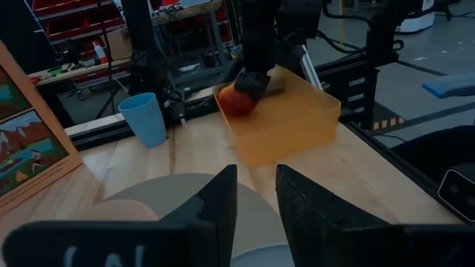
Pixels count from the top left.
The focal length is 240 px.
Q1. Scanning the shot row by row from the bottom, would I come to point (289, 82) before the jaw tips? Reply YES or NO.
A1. NO

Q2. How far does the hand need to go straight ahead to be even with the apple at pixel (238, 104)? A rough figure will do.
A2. 42 cm

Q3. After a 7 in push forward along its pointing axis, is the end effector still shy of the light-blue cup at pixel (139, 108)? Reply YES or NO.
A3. YES

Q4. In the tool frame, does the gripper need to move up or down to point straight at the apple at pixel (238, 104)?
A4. down

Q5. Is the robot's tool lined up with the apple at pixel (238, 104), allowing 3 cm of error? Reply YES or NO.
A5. NO

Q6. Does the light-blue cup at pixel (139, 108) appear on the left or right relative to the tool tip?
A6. left

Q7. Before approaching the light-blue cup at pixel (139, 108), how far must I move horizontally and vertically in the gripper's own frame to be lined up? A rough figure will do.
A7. left: 21 cm and down: 6 cm

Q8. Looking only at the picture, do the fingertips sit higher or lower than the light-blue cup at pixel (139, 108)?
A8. lower

